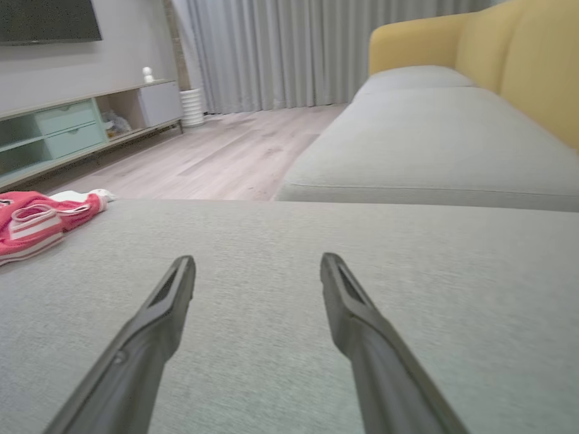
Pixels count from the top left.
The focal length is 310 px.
| range to the spot at x=146, y=135 (metres) | 3.16 |
| the spot at x=293, y=392 depth estimate (metres) | 0.18 |
| distance from camera to the spot at x=35, y=57 (metres) | 1.99 |
| farther object (the spot at x=96, y=158 | the spot at x=220, y=179) | spot at x=96, y=158 |
| far object the spot at x=524, y=193 vs the spot at x=10, y=294 | spot at x=524, y=193 |
